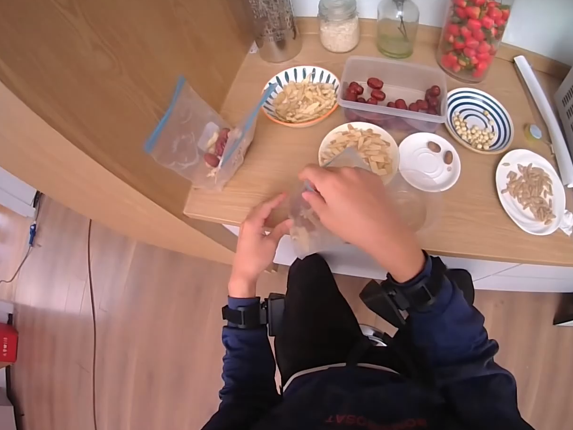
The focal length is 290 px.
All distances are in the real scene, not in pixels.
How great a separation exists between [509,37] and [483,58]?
0.963 feet

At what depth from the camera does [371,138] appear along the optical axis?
1.749 feet

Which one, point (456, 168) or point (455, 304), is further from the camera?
point (456, 168)

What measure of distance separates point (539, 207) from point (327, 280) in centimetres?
57.7

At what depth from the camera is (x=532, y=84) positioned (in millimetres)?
472

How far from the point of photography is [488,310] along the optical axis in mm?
1012

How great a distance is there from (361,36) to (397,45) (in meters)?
0.098

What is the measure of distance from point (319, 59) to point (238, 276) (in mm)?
571

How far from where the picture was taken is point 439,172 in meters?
0.498

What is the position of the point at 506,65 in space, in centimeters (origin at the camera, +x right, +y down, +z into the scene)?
(58.9, -39.8, 53.2)

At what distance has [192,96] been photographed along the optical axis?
53.2 cm

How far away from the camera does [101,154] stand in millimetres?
363

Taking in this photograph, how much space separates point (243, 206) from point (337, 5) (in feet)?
1.674

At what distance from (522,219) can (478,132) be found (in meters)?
0.204

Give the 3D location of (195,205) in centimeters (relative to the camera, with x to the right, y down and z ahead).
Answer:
(-19.5, -2.0, 59.8)

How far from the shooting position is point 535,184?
0.426 meters

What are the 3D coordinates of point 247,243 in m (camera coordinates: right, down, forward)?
(-0.061, 0.045, 0.450)

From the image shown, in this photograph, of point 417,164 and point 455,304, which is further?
point 417,164

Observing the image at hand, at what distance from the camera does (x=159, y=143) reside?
481 mm

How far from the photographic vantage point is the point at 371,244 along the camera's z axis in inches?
11.72
